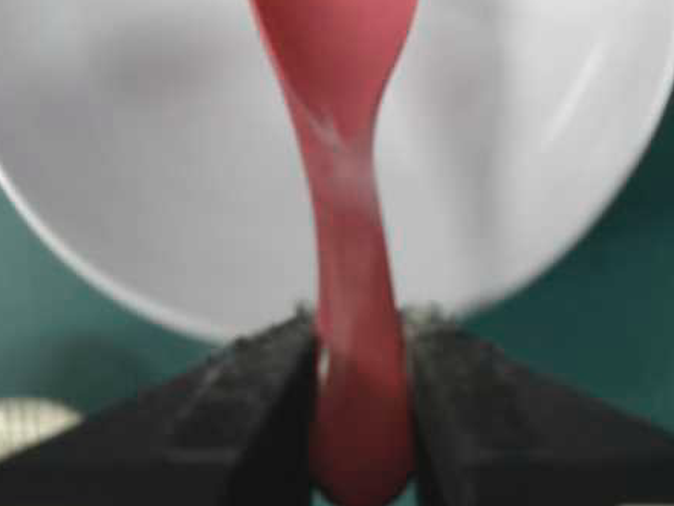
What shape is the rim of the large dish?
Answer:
Round
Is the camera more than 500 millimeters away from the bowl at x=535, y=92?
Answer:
no
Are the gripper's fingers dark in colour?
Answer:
Yes, the gripper's fingers are dark.
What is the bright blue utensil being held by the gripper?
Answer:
It's red, and looks like a spoon.
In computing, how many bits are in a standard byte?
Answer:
Eight bits
